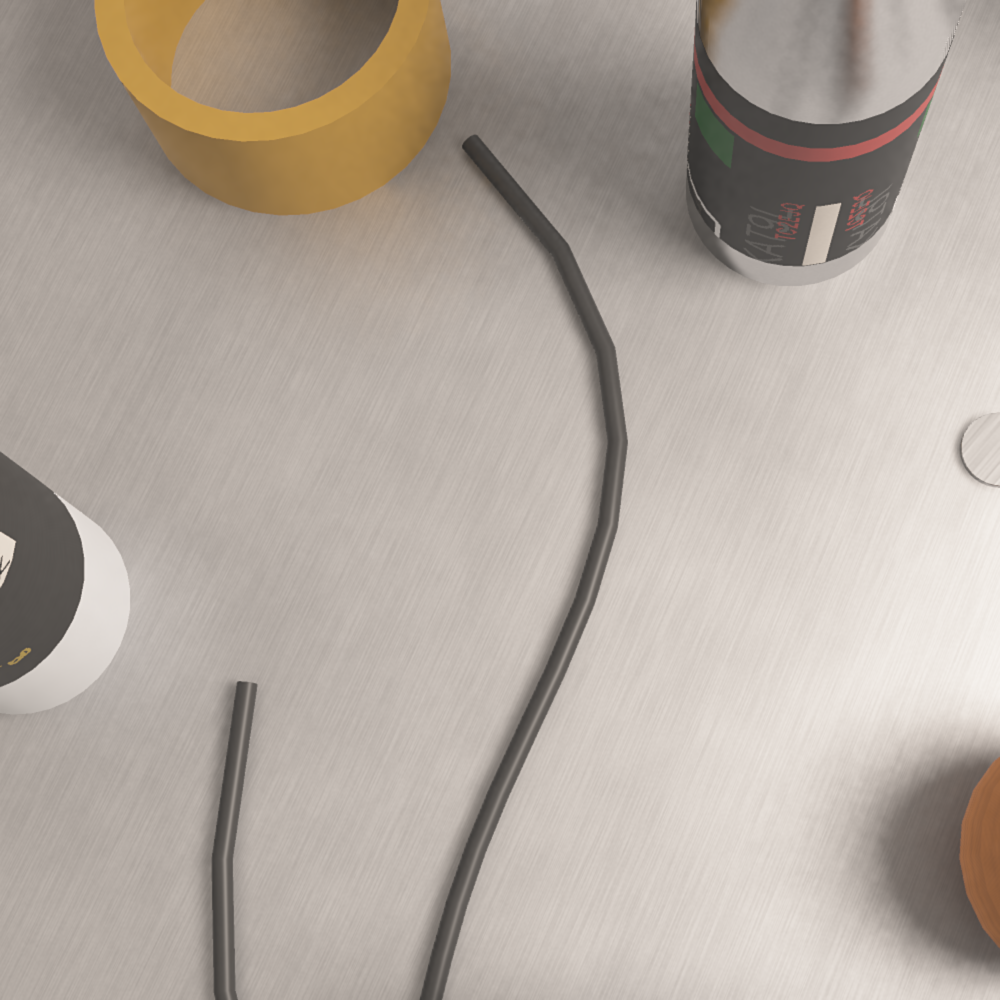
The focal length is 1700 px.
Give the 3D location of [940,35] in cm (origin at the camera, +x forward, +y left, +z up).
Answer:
(36.4, -9.4, 9.9)

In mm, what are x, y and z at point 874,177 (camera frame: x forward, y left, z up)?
(416, -92, 79)

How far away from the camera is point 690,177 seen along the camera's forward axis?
0.46 meters

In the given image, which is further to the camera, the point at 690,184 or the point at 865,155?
the point at 690,184

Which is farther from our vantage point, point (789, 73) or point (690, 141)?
point (690, 141)

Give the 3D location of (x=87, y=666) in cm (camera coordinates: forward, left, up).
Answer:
(45.3, 11.0, -4.4)

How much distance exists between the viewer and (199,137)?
452 mm

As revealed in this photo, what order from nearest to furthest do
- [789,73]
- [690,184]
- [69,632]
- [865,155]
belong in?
[789,73] → [865,155] → [69,632] → [690,184]

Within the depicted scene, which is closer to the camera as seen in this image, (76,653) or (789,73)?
(789,73)

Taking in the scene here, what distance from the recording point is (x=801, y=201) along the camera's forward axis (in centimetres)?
42.1

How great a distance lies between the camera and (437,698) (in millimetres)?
456

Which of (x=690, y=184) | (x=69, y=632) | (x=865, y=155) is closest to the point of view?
(x=865, y=155)

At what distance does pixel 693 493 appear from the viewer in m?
0.46

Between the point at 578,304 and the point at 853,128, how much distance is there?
112 millimetres

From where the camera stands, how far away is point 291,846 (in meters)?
0.45

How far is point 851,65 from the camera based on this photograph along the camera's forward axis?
36.0cm

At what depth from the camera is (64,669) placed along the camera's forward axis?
44.1 cm

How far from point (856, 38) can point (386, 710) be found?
0.692 ft

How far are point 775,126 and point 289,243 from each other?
6.39 inches

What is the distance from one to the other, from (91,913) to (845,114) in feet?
0.91

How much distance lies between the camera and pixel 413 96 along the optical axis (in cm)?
46.8

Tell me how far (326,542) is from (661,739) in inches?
4.17

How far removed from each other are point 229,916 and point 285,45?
0.25 m
